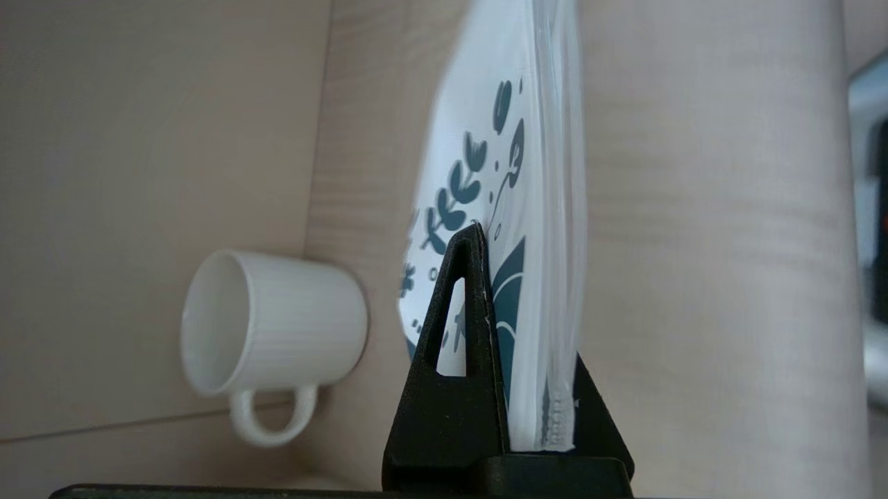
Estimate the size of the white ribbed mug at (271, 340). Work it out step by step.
Physical span ~ 12.0 cm
Endpoints: (254, 443), (285, 258)
Span in pixels = sqrt((285 - 254)**2 + (443 - 258)**2) = 188 px
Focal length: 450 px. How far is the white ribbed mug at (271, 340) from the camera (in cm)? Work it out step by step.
Distance from the camera = focal length * physical span / span in pixels = 450 * 12.0 / 188 = 28.7 cm
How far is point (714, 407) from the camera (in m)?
0.201
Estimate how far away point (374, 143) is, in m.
0.375
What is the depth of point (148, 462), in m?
0.298
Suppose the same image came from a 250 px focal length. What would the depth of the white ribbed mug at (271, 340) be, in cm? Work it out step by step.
Distance from the camera = focal length * physical span / span in pixels = 250 * 12.0 / 188 = 16.0 cm
